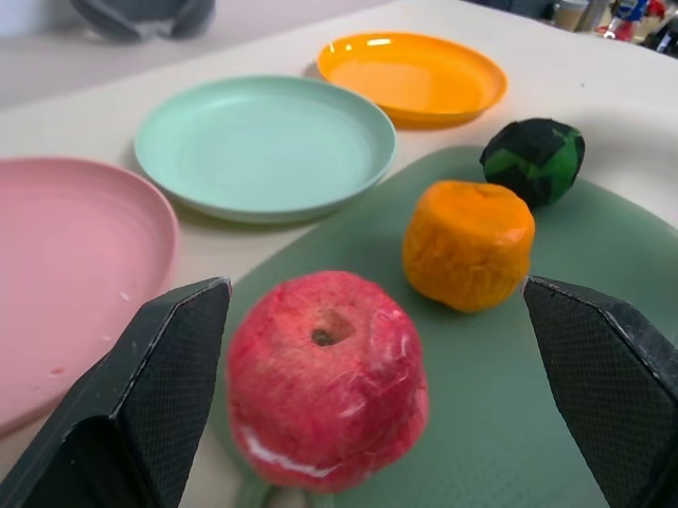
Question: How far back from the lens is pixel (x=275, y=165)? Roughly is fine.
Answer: 32 cm

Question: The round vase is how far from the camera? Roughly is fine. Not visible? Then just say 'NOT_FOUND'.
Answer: NOT_FOUND

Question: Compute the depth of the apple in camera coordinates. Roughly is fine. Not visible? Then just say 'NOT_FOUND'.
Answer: 12 cm

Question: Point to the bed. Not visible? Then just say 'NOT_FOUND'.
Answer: NOT_FOUND

